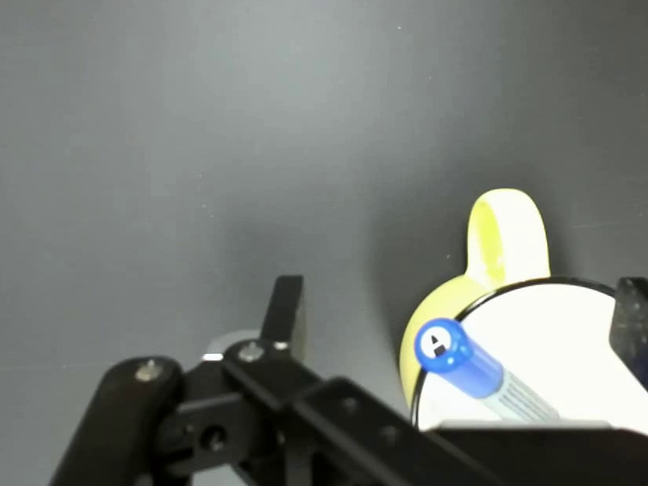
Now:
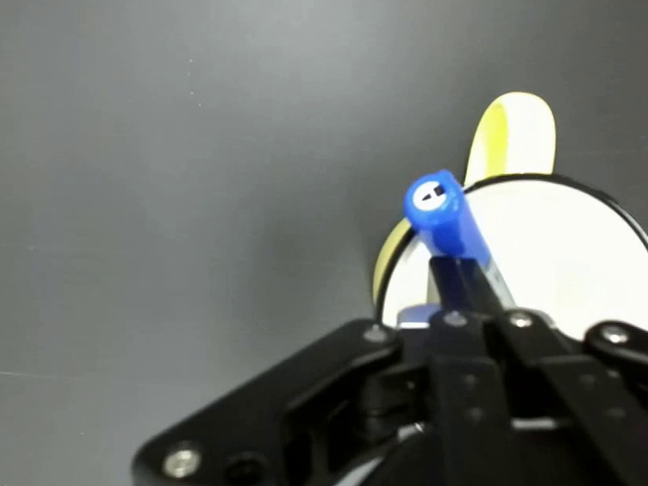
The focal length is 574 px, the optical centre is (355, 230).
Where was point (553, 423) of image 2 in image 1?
on the gripper
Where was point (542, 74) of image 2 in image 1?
[535, 156]
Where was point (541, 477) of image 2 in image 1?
on the gripper
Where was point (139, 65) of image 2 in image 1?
[153, 184]
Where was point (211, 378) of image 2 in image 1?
hidden
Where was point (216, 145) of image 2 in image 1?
[231, 252]
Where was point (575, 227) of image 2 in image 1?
[581, 332]
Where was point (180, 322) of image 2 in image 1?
hidden
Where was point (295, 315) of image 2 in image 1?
hidden
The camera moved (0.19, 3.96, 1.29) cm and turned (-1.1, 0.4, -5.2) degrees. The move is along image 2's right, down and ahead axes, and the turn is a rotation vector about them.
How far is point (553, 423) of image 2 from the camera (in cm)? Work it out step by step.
Same point in image 1: it moves with the camera, so can't triangulate
Depth by eye: about 9.7 cm
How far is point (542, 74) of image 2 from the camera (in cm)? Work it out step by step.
Same point in image 1: (535, 156)
Lens distortion: small
With the camera's turn undone = (535, 156) rotated by (1.1, -0.4, 5.2) degrees = (537, 161)
Disparity in y = 161 - 74 = 87 px
Pixels from centre = 161 - 230 = -69 px
Depth = (focal length * move down - pixels from centre * move ahead) / disparity = (574 * 3.96 - (-69) * 1.29) / 87 = (2273.04 - (-89.01)) / 87 = 2362.05 / 87 = 27.2 cm
